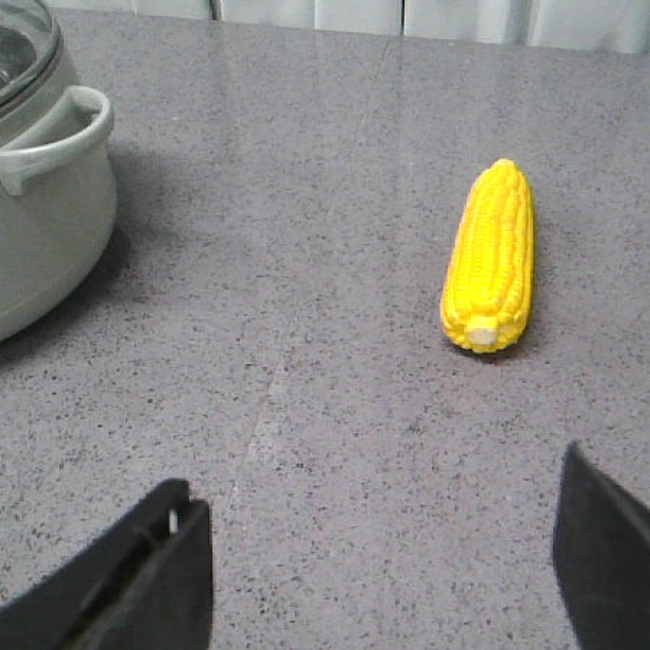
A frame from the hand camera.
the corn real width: 1.8 inches
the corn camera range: 15.7 inches
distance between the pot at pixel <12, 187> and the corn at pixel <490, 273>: 9.9 inches
